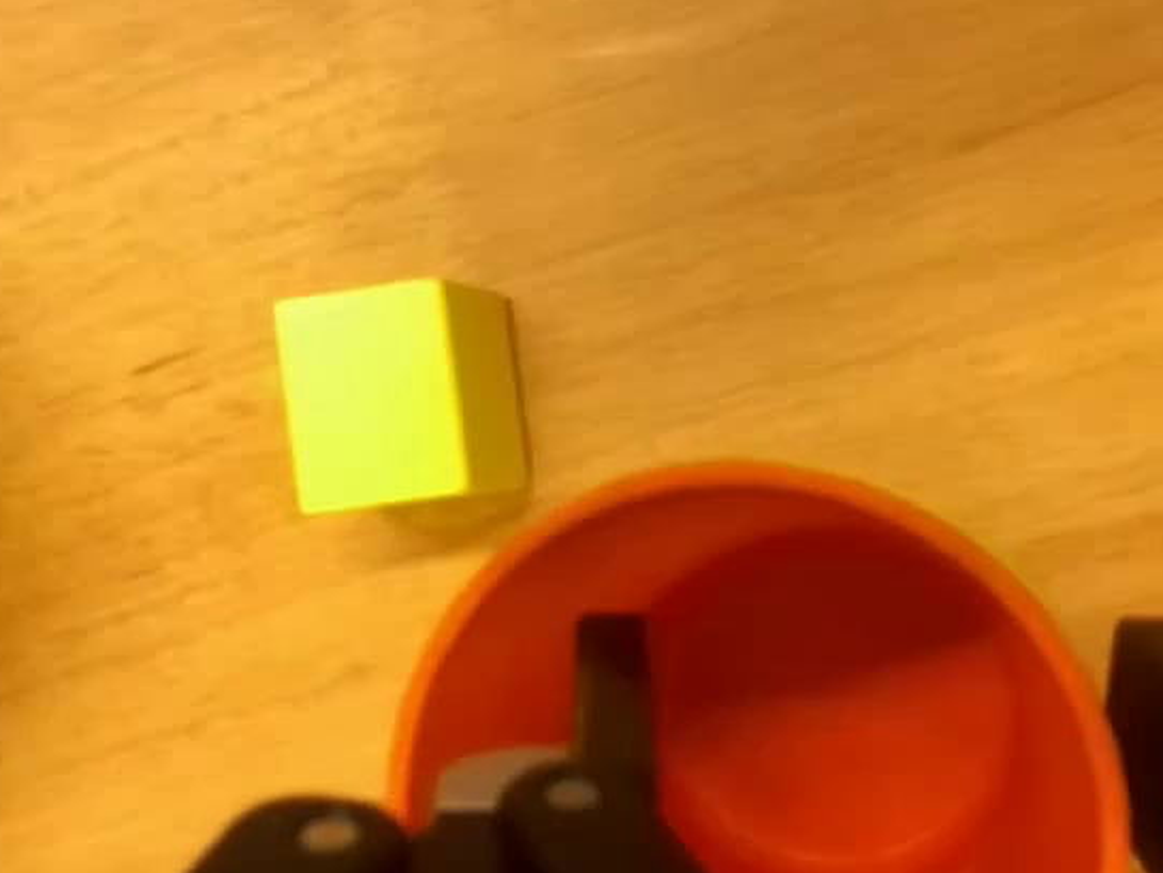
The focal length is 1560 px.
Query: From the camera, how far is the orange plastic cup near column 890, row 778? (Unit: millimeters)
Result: approximately 204 millimeters
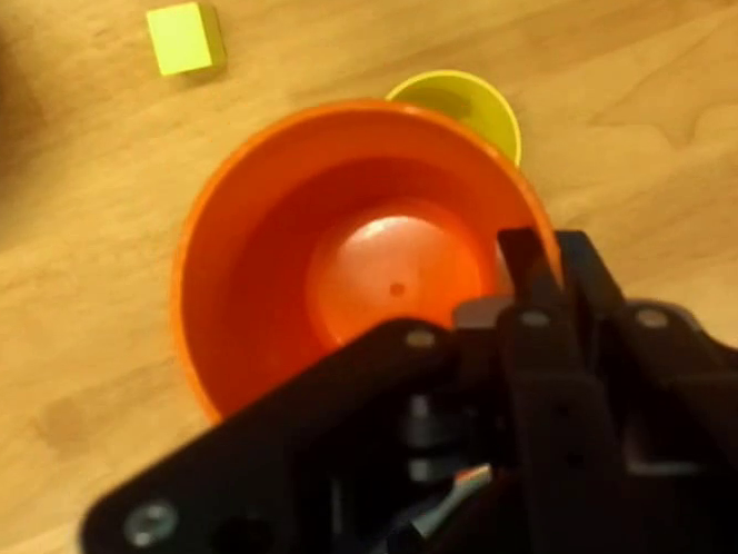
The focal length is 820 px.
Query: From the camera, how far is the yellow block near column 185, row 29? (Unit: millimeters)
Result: approximately 437 millimeters
